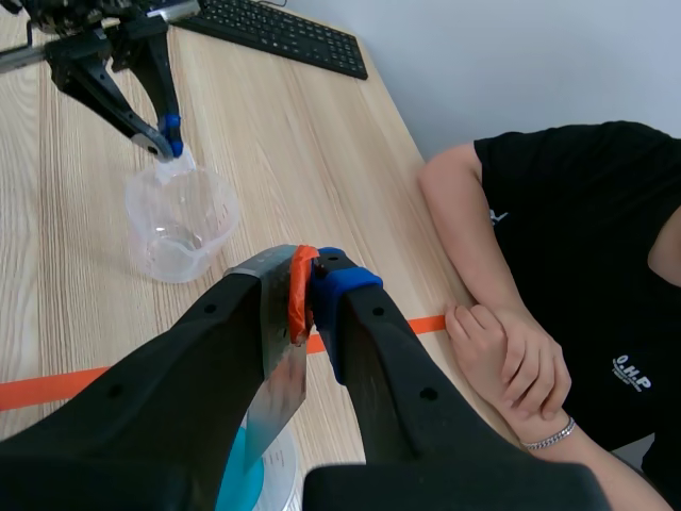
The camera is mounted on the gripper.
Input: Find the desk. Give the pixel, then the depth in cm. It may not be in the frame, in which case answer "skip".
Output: (318, 180), 58.6 cm
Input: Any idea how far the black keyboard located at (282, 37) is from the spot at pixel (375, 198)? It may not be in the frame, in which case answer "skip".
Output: about 34.0 cm
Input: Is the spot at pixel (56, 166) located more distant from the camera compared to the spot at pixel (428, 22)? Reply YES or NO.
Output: NO
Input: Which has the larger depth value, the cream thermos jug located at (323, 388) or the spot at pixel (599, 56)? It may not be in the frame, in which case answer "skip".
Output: skip
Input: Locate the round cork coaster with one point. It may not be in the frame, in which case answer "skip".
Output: skip
